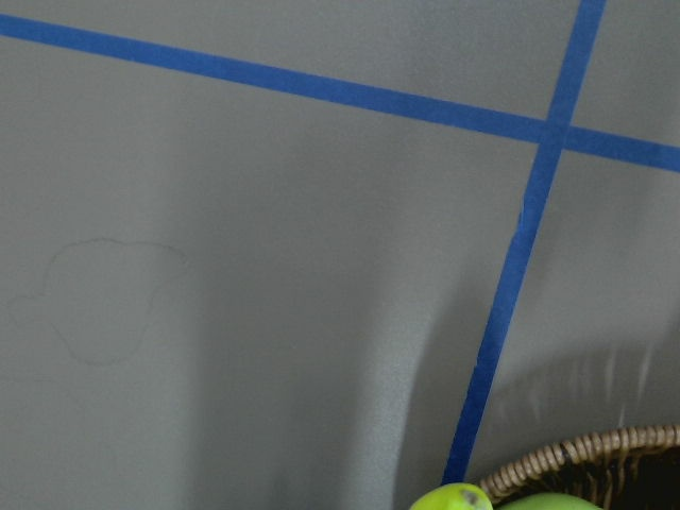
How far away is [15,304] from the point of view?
0.861ft

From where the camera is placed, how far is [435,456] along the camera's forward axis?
24.0 centimetres

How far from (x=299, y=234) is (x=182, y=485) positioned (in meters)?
0.152

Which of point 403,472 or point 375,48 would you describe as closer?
point 375,48

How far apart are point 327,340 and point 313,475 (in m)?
0.073

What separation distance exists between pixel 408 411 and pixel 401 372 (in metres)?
0.020

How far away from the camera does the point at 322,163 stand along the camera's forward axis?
8.92 inches

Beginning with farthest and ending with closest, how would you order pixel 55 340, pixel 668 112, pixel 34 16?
pixel 55 340 > pixel 34 16 > pixel 668 112

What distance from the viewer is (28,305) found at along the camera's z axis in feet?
0.857

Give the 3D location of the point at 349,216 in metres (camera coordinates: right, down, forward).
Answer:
(0.004, -0.017, 0.229)

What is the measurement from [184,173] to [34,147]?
0.265ft

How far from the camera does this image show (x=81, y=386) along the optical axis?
0.264 metres

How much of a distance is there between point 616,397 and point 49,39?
0.317 m

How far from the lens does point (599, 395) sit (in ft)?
0.736

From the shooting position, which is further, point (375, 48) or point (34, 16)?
point (34, 16)

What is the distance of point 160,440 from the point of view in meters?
0.262

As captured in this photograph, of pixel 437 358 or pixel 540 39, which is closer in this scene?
pixel 540 39

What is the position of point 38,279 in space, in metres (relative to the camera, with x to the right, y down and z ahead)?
(-0.159, 0.014, 0.258)

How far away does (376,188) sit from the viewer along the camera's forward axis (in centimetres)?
22.5

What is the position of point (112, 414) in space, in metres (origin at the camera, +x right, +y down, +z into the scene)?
(-0.123, 0.087, 0.264)

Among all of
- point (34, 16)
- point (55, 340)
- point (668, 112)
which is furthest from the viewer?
point (55, 340)

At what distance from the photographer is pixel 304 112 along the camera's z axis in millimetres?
224

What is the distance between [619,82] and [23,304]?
0.308m
